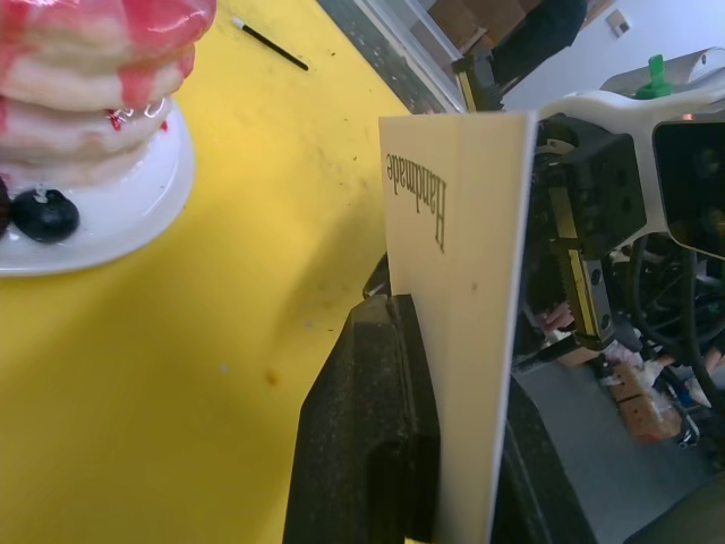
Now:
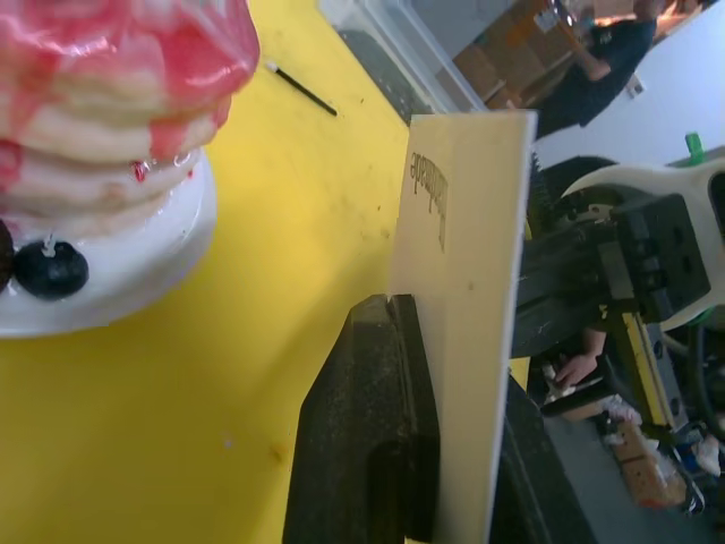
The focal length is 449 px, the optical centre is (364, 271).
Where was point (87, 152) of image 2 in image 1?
[65, 101]
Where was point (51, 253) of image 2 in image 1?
[43, 199]
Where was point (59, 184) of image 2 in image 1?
[42, 133]
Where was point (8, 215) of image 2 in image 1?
[1, 166]
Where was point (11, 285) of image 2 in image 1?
[11, 229]
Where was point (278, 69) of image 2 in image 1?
[244, 25]
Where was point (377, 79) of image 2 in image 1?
[349, 33]
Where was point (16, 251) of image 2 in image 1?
[11, 199]
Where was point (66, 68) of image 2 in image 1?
[35, 18]
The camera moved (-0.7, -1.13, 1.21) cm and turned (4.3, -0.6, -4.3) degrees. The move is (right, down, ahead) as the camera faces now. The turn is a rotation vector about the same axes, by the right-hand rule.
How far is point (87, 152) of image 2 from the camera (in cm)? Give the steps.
Match in image 1: (65, 101)
Lens distortion: small
With the camera's turn undone = (65, 101) rotated by (-4.3, 0.6, 4.3) degrees = (91, 119)
Parallax in y = 119 - 152 = -33 px
Pixels from centre = 119 - 271 = -152 px
Depth = (focal length · move down - pixels from centre · move ahead) / parallax = (449 · (-1.13) - (-152) · 1.21) / (-33) = (-507.37 - (-183.92)) / (-33) = -323.45 / (-33) = 9.8 cm
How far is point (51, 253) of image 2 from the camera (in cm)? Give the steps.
Match in image 1: (43, 199)
Lens distortion: small
With the camera's turn undone = (43, 199) rotated by (-4.3, 0.6, 4.3) degrees = (58, 210)
Parallax in y = 210 - 253 = -43 px
Pixels from centre = 210 - 271 = -61 px
Depth = (focal length · move down - pixels from centre · move ahead) / parallax = (449 · (-1.13) - (-61) · 1.21) / (-43) = (-507.37 - (-73.81)) / (-43) = -433.56 / (-43) = 10.1 cm
